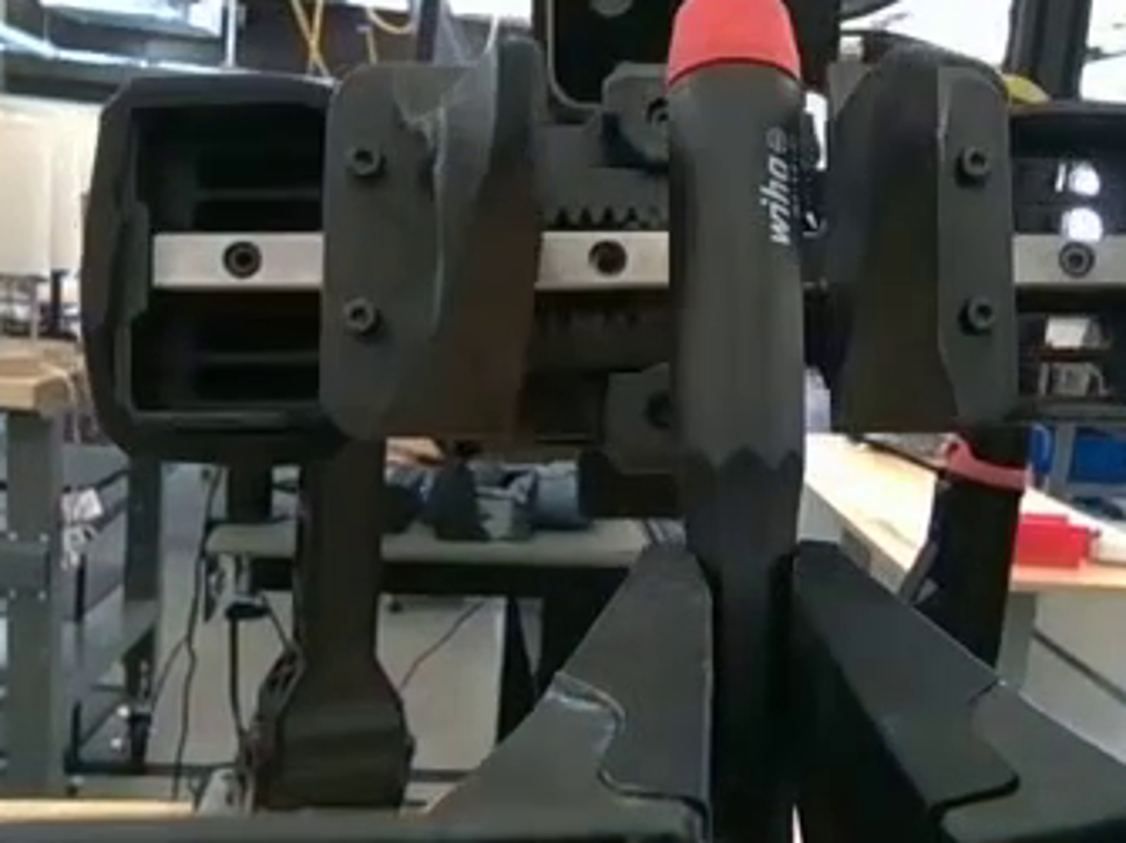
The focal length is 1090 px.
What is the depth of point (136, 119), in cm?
18.0
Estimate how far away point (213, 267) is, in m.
0.18
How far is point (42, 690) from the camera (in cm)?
200.1
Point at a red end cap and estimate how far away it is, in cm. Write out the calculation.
Position in the image: (734, 18)
Opposite edges: (674, 36), (792, 29)
Size in the image = √((792 - 674)² + (36 - 29)²) = 118 px
Physical size ≈ 1.3 cm
Distance from the camera = focal length · physical size / size in the image = 1090 · 1.3 / 118 = 12.0 cm
